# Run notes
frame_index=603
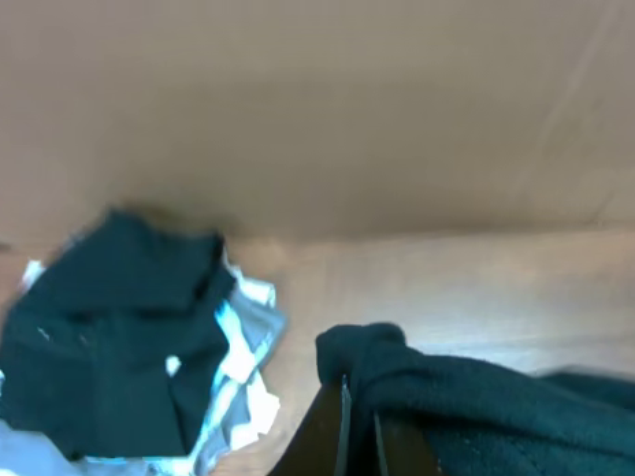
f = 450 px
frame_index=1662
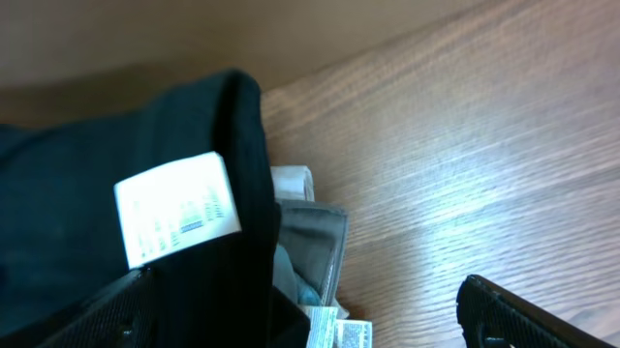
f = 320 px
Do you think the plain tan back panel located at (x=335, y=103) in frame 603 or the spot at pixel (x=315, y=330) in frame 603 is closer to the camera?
Between the plain tan back panel located at (x=335, y=103) in frame 603 and the spot at pixel (x=315, y=330) in frame 603, the one closer to the camera is the plain tan back panel located at (x=335, y=103) in frame 603.
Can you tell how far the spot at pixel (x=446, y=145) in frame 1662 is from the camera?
Seen from the camera, the spot at pixel (x=446, y=145) in frame 1662 lies at a depth of 265 mm.
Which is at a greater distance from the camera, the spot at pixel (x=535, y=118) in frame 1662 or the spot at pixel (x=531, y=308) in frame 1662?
Of the spot at pixel (x=535, y=118) in frame 1662 and the spot at pixel (x=531, y=308) in frame 1662, the one sitting further away is the spot at pixel (x=535, y=118) in frame 1662.
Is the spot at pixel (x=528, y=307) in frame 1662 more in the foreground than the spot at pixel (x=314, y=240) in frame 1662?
Yes
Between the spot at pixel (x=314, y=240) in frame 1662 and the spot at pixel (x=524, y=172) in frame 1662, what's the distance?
The estimated distance from the spot at pixel (x=524, y=172) in frame 1662 to the spot at pixel (x=314, y=240) in frame 1662 is 178 mm.
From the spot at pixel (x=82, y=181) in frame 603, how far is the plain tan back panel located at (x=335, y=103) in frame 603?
The distance separating the spot at pixel (x=82, y=181) in frame 603 and the plain tan back panel located at (x=335, y=103) in frame 603 is roughly 300 mm.
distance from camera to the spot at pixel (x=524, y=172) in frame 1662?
The spot at pixel (x=524, y=172) in frame 1662 sits 249 mm from the camera.
